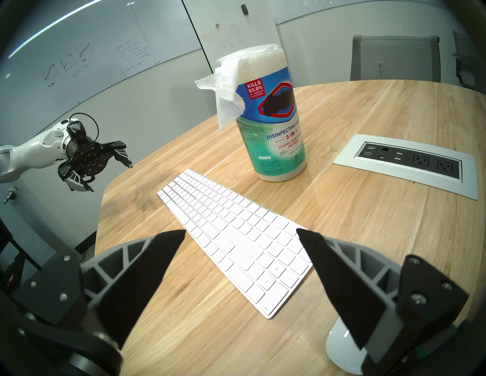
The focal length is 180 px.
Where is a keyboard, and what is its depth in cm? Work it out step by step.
Pixel: (253, 244)
Edge pixels: (210, 258), (265, 208)
Apparent size = √((265 - 210)² + (258 - 208)²) = 74 px
Physical size ≈ 11.4 cm
Depth = focal length × physical size / apparent size = 180 × 11.4 / 74 = 27.7 cm
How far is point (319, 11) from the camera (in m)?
1.748
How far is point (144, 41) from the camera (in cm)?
157.2
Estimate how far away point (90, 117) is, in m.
1.498
